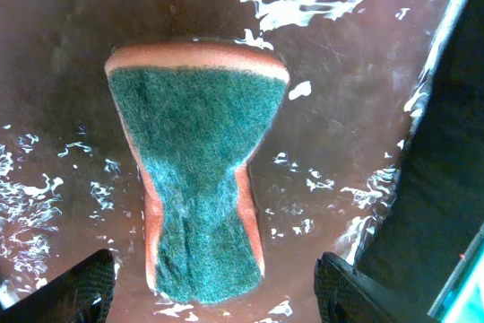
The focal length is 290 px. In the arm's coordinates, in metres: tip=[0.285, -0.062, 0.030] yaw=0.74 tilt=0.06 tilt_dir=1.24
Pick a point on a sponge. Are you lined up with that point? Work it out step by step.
Sponge: pixel (198, 91)
Going straight down, the gripper lands at: (210, 224)
Gap right in the image ≈ -0.004 m
Gap up in the image ≈ 0.052 m
Image right, in the arm's axes = (cos(yaw), sin(yaw)) = (cos(0.74), sin(0.74)) = (0.738, 0.674)
Image up, in the arm's axes = (-sin(yaw), cos(yaw)) = (-0.674, 0.738)
Move = gap right × image right + gap up × image up = -0.004 × (0.738, 0.674) + 0.052 × (-0.674, 0.738) = (-0.038, 0.036) m
Target = tip + move = (0.285, -0.062) + (-0.038, 0.036) = (0.247, -0.026) m
Length of the move = √((-0.038)² + 0.036²) = 0.052 m
Lined up (within 0.02 m)? 0.052 ≥ 0.02, so no
